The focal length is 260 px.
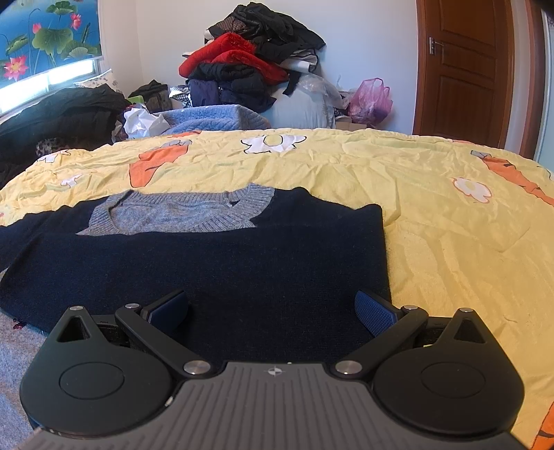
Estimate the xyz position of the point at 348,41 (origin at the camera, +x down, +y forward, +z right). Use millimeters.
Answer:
(-1482, 1547, 581)

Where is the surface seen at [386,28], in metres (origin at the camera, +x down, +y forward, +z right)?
(-1.565, 1.378, 0.865)

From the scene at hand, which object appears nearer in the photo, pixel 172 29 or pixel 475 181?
pixel 475 181

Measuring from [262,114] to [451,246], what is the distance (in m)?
1.530

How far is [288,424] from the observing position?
3.9 cm

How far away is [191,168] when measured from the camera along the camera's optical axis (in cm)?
32.5

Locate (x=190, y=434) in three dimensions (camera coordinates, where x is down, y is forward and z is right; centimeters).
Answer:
(3.7, 3.4, -1.5)

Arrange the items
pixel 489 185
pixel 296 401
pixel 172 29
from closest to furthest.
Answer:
1. pixel 296 401
2. pixel 489 185
3. pixel 172 29

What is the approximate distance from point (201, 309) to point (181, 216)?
12.4 cm

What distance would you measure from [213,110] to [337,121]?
3.877 feet

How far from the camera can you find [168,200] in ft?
0.867

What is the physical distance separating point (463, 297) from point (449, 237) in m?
0.065

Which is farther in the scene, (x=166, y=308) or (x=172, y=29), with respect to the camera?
(x=172, y=29)

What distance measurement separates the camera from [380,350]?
6.3 cm

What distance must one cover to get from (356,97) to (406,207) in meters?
1.708

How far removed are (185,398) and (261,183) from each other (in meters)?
0.251

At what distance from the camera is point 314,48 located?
160.1 centimetres

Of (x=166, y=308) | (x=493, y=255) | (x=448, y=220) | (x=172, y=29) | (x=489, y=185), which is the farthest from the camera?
(x=172, y=29)

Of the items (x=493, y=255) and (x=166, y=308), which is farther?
(x=493, y=255)

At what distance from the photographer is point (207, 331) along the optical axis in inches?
5.06

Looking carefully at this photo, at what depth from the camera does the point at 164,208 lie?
0.250 m

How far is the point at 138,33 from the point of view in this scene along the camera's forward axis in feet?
6.151

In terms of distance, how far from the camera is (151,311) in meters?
0.092
